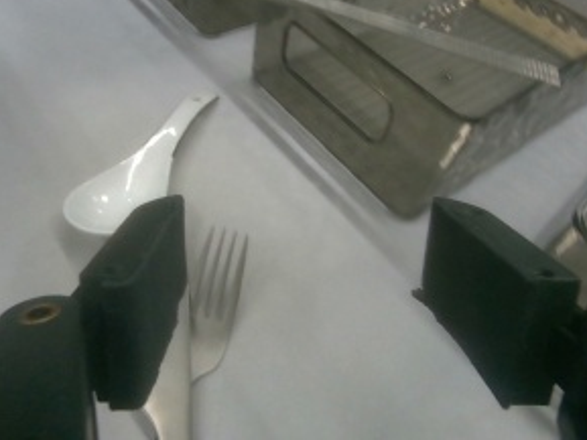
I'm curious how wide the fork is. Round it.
Around 2 cm

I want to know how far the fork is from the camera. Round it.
Around 21 cm

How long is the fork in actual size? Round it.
Around 7 cm

